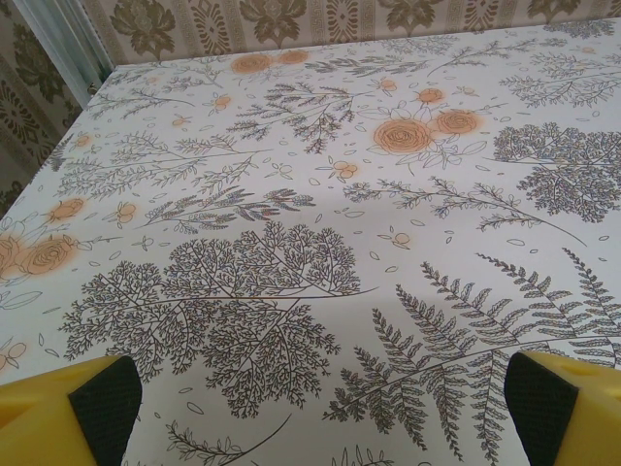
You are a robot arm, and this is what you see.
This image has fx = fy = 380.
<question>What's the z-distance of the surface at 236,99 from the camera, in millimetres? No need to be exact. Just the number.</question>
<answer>324</answer>
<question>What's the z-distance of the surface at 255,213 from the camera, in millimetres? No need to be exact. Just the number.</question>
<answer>234</answer>
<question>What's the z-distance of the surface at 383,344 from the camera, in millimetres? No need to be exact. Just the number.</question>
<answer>171</answer>
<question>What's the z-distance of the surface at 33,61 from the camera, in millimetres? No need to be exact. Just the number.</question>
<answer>369</answer>
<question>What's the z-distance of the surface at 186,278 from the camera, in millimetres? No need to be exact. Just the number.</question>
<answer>207</answer>
